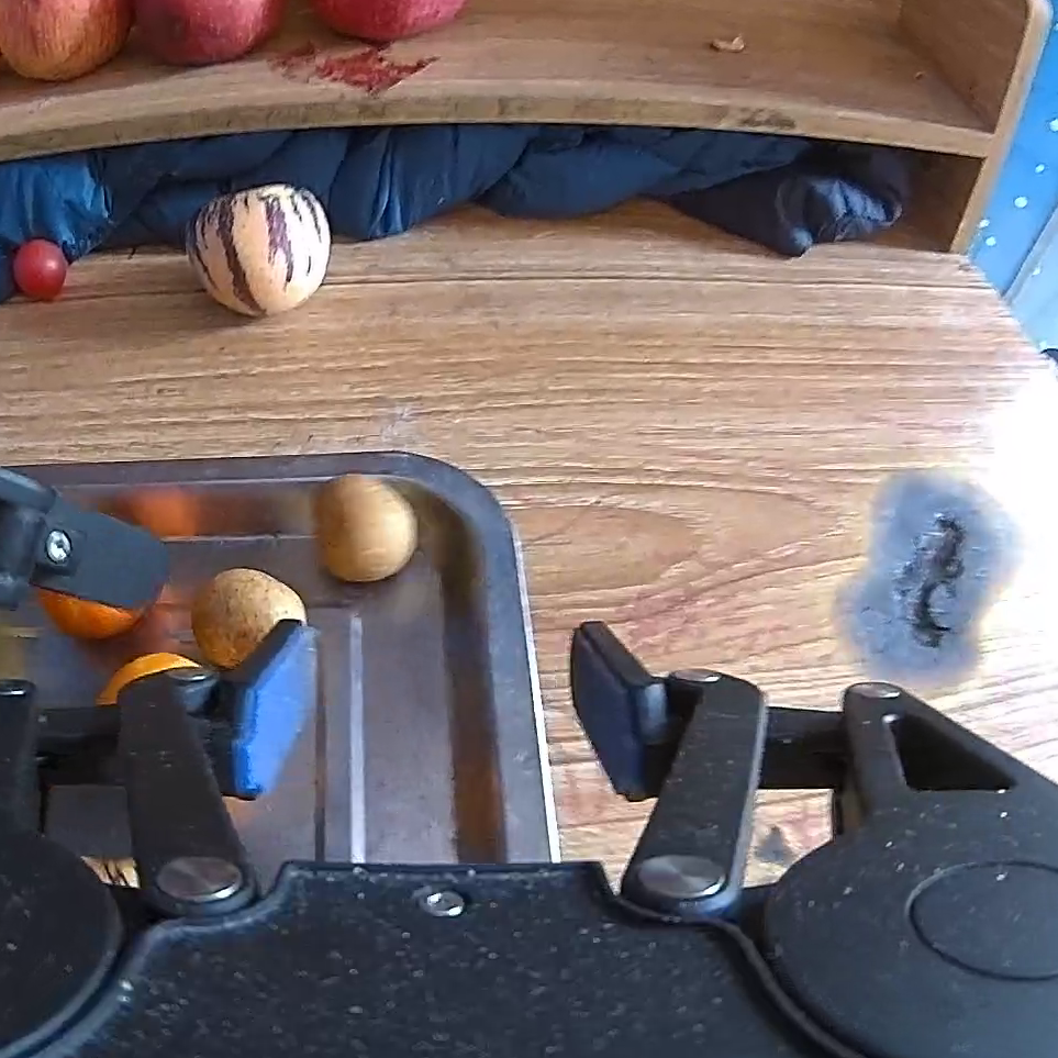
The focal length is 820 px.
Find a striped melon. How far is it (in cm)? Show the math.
Position in the image: (257, 248)
Endpoints: (193, 268), (328, 235)
Span in the image = √((328 − 193)² + (268 − 235)²) = 139 px
Real span ≈ 5.0 cm
Depth = focal length × real span / span in the image = 820 × 5.0 / 139 = 29.5 cm
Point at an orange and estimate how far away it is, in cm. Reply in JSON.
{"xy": [68, 620], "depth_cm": 20.3}
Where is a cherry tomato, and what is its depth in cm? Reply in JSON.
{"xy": [37, 268], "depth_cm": 30.5}
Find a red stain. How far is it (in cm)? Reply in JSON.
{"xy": [362, 69], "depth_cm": 30.1}
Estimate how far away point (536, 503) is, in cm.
24.3
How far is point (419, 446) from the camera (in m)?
0.258
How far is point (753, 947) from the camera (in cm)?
4.8
